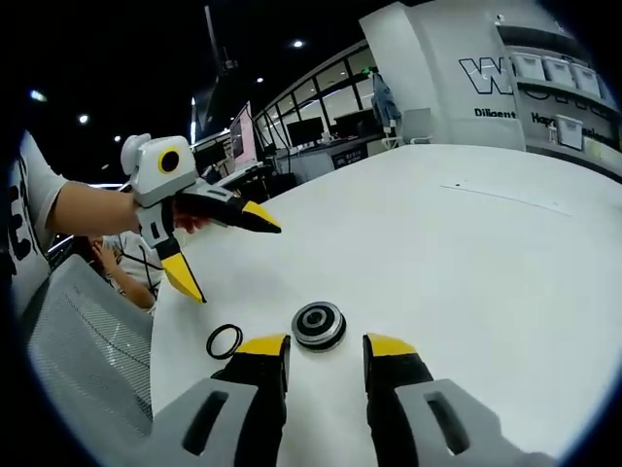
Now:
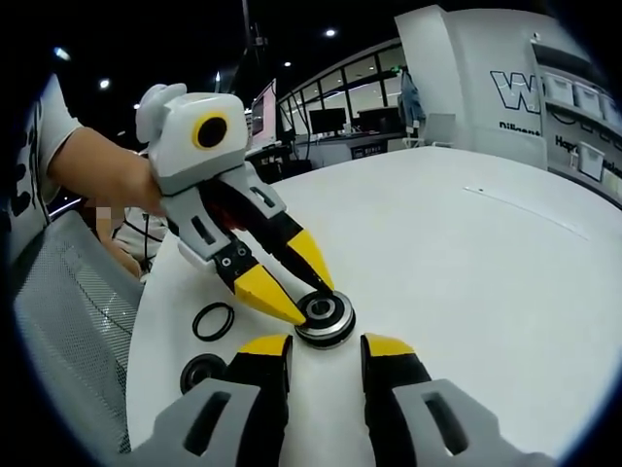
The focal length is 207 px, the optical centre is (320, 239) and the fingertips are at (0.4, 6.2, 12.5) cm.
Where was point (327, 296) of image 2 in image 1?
[319, 307]
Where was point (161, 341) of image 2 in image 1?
[178, 364]
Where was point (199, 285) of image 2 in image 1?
[207, 310]
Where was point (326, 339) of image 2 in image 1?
[321, 343]
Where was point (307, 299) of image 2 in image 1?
[303, 311]
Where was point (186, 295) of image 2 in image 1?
[195, 320]
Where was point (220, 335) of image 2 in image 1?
[232, 352]
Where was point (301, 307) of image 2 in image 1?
[298, 319]
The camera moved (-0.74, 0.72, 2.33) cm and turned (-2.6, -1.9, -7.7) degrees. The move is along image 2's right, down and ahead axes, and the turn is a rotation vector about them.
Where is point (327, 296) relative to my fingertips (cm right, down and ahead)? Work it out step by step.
Same point in image 1: (319, 307)
Lens distortion: small
Corrected for the turn = (319, 307) rotated by (2.6, 1.9, 7.7) degrees = (317, 296)
Parallax in x = 317 - 327 = -10 px
Pixels from centre = 317 - 320 = -3 px
Depth = (focal length * move right - pixels from centre * move ahead) / parallax = (207 * (-0.74) - (-3) * 2.33) / (-10) = (-153.18 - (-6.99)) / (-10) = -146.19 / (-10) = 14.6 cm
Right of the camera = (x - centre x) * depth / focal length = (327 - 320) * 14.6 / 207 = 0.5 cm
Down from the camera = (y - centre y) * depth / focal length = (296 - 239) * 14.6 / 207 = 4.0 cm
From the fingertips = (right, down, depth) - fingertips = (0.5, 4.0, 14.6) - (0.4, 6.2, 12.5) = (0.1, -2.2, 2.1) cm
Between the fingers? no
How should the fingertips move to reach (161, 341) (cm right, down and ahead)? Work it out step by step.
Same point in image 1: (178, 364)
Lens distortion: too large to triangulate
Depth ≈ 13.8 cm
Right of the camera ≈ -15.4 cm
Down from the camera ≈ 10.0 cm
From the fingertips = (right, down, depth) - fingertips = (-15.4, 10.0, 13.8) - (0.4, 6.2, 12.5) = (-15.8, 3.8, 1.3) cm
Between the fingers? no
